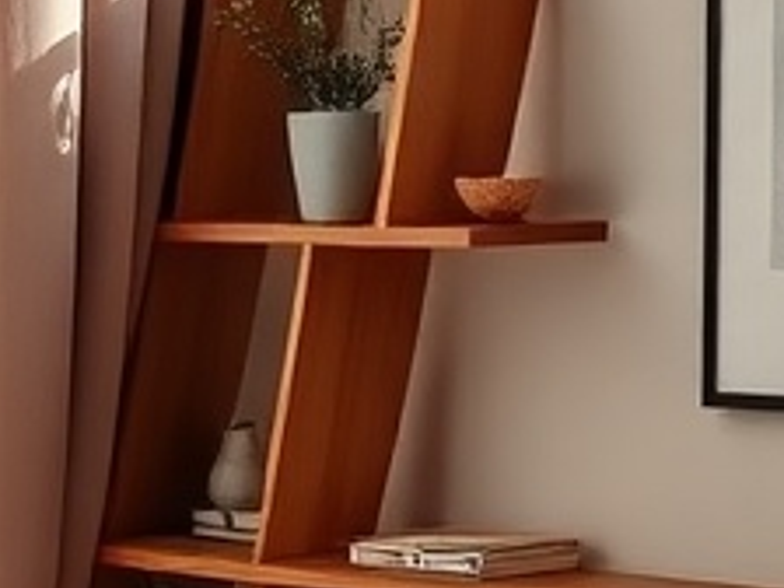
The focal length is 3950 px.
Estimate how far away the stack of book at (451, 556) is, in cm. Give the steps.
Opposite edges: (348, 554), (583, 554)
True span ≈ 24.9 cm
Span in the image = 583 - 348 = 235 px
Distance from the camera = focal length * true span / span in the image = 3950 * 24.9 / 235 = 418.5 cm
